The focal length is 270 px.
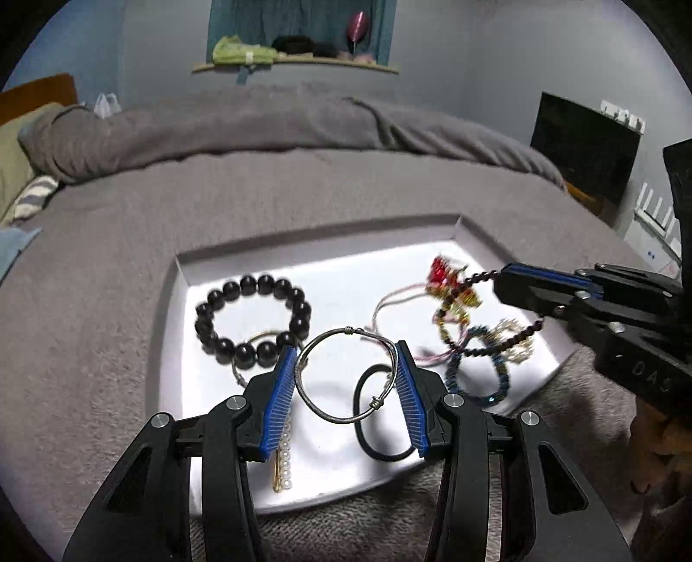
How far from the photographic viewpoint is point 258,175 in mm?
405

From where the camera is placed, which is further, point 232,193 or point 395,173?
point 395,173

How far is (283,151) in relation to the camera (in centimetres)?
51.6

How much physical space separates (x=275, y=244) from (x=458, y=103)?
8.819 feet

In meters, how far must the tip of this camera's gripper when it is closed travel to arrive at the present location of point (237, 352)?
0.074

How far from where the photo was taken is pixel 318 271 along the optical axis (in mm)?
233

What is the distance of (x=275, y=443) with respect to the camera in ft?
0.237

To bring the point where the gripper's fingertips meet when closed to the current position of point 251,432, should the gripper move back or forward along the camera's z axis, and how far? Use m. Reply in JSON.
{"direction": "back", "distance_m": 0.064}

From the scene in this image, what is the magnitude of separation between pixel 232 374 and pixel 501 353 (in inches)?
7.67

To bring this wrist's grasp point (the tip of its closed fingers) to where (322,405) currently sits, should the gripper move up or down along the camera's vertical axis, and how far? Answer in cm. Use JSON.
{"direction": "down", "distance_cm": 3.6}

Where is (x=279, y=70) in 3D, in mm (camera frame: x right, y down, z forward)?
(-498, -1601, 1458)

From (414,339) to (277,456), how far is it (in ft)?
0.402

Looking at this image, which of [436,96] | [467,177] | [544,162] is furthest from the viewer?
[436,96]

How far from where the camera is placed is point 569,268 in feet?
0.913

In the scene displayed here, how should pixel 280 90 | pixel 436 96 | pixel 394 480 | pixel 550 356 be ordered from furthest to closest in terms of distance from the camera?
pixel 436 96
pixel 280 90
pixel 550 356
pixel 394 480

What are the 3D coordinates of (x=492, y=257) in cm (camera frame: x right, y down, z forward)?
(15.0, -2.8, 24.3)

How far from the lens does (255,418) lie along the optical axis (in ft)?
0.237

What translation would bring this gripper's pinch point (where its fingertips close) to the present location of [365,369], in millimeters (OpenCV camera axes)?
(13, 20, 36)

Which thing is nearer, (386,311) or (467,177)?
(386,311)

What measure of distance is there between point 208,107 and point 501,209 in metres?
0.735

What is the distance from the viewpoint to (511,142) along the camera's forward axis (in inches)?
25.34

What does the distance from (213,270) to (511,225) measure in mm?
407

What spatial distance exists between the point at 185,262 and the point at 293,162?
344 millimetres

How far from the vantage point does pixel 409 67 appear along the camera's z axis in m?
1.650

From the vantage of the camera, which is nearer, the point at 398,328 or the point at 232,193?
the point at 398,328

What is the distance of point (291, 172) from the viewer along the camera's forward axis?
42.3 cm

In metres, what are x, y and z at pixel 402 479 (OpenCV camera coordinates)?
(0.030, 0.104, 0.114)
